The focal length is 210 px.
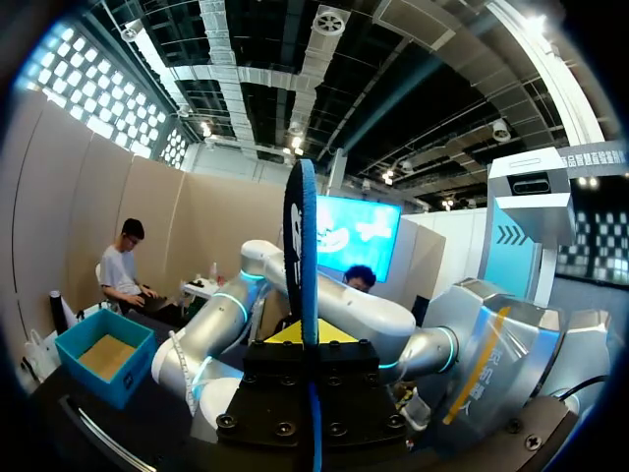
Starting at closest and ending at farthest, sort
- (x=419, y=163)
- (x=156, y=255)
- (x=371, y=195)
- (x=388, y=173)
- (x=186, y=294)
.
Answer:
(x=186, y=294)
(x=156, y=255)
(x=419, y=163)
(x=388, y=173)
(x=371, y=195)

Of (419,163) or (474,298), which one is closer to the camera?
(474,298)

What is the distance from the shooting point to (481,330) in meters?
0.31

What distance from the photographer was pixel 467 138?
336.9cm

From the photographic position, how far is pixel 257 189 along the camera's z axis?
7.649ft

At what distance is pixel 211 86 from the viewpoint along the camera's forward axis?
3.88 meters

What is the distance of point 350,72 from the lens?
3.33 m

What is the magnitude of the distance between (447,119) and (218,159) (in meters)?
7.56

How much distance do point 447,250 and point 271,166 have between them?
650.4 cm

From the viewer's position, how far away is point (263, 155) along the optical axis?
715.9cm

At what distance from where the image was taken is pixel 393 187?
7.15m

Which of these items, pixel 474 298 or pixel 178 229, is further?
pixel 178 229

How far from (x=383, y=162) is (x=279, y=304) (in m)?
5.82

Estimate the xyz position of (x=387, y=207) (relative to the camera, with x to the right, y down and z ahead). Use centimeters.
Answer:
(62.3, -27.2, 164.1)

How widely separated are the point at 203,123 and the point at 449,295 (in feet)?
24.96

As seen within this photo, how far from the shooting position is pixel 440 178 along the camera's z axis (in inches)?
211.34

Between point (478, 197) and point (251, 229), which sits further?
point (478, 197)

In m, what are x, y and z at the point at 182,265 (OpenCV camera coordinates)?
(-1.695, 0.315, 2.305)

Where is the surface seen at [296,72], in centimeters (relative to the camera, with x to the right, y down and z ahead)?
(-33.0, -333.6, 311.5)

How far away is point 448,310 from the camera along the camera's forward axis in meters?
0.43

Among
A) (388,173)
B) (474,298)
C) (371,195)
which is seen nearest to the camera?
(474,298)

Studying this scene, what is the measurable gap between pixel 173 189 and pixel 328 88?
4.11 m

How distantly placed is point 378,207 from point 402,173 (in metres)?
5.69
